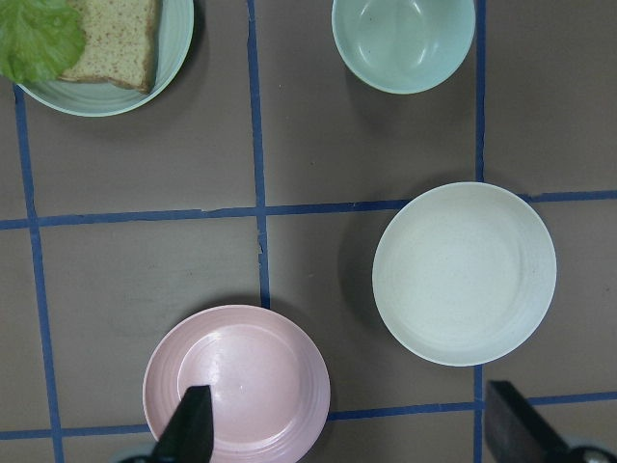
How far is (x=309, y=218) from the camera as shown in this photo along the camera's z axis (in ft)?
1.625

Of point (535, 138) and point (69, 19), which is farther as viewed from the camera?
point (535, 138)

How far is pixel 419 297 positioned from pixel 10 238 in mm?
455

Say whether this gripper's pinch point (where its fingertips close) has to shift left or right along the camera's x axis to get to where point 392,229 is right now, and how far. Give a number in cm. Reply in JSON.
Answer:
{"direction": "right", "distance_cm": 7.4}

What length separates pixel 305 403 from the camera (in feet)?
1.685

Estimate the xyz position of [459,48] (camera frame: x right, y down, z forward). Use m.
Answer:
(0.143, -0.178, 0.435)

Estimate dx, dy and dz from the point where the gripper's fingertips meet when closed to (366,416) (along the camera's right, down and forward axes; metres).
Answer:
(0.052, 0.160, 0.365)

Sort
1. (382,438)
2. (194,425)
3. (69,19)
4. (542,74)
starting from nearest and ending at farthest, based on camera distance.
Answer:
(194,425), (69,19), (542,74), (382,438)

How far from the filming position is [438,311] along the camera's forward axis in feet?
1.669

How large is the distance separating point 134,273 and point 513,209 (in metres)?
0.420

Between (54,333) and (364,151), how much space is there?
40.0 centimetres

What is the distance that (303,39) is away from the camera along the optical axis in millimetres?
472

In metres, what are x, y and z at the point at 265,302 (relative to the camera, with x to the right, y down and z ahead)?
(-0.053, 0.081, 0.505)

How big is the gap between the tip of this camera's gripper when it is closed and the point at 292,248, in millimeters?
342

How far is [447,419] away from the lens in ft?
1.740

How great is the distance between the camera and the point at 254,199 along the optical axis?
0.490 m

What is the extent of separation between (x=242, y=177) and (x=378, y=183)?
0.491 feet

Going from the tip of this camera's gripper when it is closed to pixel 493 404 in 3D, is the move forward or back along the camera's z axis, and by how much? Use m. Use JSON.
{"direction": "back", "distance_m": 0.020}

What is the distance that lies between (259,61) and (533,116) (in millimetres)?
306

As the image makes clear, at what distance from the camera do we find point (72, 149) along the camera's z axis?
0.474m

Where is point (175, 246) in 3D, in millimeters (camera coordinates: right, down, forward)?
(-151, 17, 492)

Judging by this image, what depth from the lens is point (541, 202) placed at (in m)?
0.505

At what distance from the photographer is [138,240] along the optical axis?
0.489 meters

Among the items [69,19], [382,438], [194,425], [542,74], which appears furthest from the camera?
[382,438]

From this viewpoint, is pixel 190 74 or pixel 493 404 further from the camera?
pixel 190 74

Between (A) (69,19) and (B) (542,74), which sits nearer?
(A) (69,19)

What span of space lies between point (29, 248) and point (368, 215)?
0.373 meters
